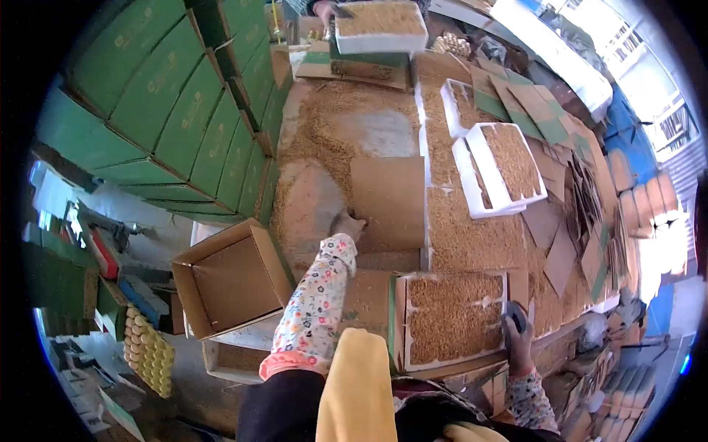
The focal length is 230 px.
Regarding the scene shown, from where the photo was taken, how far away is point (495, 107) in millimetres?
624

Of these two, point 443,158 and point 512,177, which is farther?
point 443,158

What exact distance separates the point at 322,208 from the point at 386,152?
264 mm

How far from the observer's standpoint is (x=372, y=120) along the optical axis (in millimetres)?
715

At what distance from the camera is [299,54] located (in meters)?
0.763

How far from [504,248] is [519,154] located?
0.284 metres

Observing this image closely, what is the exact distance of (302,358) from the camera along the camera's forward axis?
214mm

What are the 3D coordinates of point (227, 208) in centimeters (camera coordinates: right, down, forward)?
(-28.9, -3.3, 39.2)

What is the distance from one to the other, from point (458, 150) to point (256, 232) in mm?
593

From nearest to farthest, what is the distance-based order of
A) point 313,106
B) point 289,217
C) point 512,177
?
1. point 512,177
2. point 289,217
3. point 313,106

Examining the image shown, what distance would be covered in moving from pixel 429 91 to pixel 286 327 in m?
0.843

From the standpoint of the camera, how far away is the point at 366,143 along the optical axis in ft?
2.261

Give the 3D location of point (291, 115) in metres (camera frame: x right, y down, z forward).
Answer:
(-0.274, -0.376, 0.682)

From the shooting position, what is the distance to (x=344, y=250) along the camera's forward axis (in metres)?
0.418

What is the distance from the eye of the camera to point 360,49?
0.505 metres

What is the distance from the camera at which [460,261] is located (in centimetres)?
57.2

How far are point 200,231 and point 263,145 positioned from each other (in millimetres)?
341

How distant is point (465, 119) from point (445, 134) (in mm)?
85

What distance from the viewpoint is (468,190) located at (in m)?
0.597

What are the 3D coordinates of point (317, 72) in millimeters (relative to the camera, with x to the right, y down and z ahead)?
(-205, -590, 714)

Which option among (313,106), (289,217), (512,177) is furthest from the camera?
(313,106)

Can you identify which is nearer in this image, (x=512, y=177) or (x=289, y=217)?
(x=512, y=177)

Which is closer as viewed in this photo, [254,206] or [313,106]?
[254,206]
